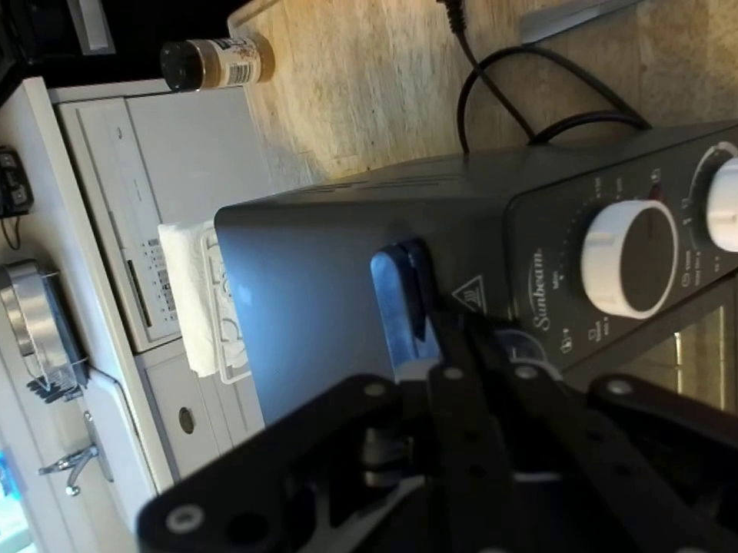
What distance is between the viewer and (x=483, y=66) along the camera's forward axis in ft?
1.249

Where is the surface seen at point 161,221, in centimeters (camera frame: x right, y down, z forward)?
(-49.7, -13.1, 133.8)

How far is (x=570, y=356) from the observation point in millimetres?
204

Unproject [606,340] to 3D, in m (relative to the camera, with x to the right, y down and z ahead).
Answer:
(0.090, 0.024, 0.215)

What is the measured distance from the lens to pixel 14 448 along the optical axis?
163.3 centimetres

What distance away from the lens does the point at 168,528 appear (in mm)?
81

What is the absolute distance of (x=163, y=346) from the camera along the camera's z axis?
1.354 metres

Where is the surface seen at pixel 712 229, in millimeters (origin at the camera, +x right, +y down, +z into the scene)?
(143, -20, 238)

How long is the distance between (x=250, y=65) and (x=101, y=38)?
0.845 m

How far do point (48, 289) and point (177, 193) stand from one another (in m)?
0.424

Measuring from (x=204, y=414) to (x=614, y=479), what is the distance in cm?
145.4

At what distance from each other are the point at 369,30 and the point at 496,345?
0.371 metres

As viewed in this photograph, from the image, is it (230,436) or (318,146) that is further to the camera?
(230,436)

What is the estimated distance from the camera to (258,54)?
0.533m

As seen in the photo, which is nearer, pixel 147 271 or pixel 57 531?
pixel 147 271

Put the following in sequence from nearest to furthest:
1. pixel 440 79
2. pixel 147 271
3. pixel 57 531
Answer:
pixel 440 79 → pixel 147 271 → pixel 57 531

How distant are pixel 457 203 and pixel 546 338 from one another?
0.182 ft

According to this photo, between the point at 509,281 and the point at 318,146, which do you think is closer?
the point at 509,281

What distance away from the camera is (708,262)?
25.3cm

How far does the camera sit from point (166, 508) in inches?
3.36

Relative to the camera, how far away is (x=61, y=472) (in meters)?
1.698

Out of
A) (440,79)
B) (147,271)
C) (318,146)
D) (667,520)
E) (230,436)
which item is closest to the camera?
(667,520)

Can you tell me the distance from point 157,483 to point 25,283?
1.950 feet
